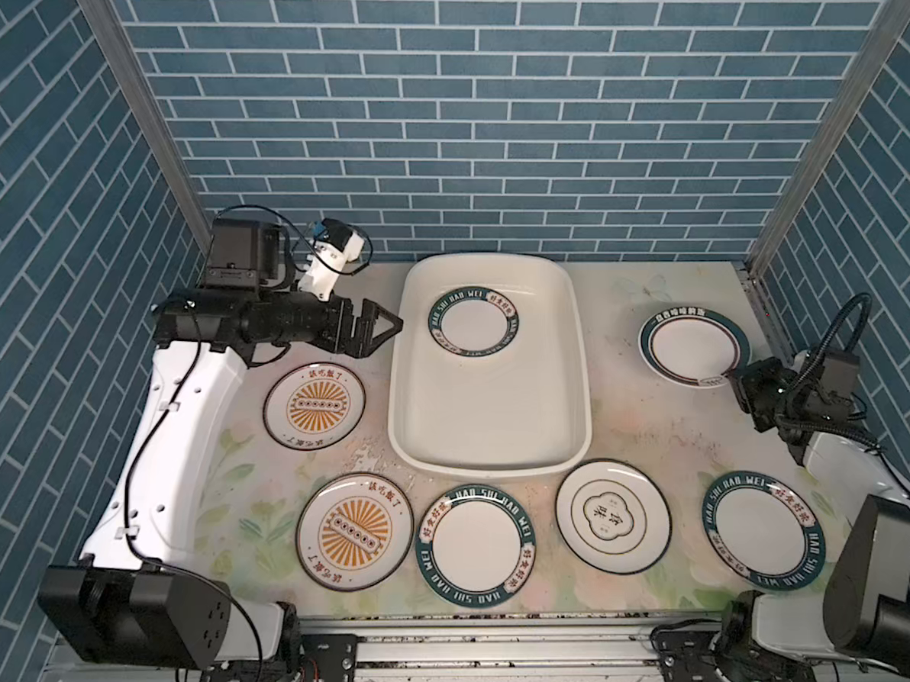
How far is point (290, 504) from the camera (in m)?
0.897
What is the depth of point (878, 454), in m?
0.591
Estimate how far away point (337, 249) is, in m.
0.643
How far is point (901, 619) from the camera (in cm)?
43.4
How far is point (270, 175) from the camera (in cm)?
109.5
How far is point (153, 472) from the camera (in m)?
0.425
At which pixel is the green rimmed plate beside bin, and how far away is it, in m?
(472, 321), 1.122 m
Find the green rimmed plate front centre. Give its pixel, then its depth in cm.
(475, 546), 84.8 cm
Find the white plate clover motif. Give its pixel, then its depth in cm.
(612, 516), 88.1 cm
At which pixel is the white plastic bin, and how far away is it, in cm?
(488, 379), 104.4 cm
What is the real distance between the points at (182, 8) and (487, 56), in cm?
47.4
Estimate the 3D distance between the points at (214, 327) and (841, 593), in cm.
57.5
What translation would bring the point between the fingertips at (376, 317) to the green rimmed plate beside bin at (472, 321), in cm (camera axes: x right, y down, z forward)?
12.7, 0.9, 39.0
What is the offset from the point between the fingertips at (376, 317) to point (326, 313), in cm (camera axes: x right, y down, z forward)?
-4.2, -0.6, -9.3
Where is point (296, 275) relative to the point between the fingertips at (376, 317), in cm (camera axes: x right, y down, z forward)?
-7.6, -4.9, -9.2
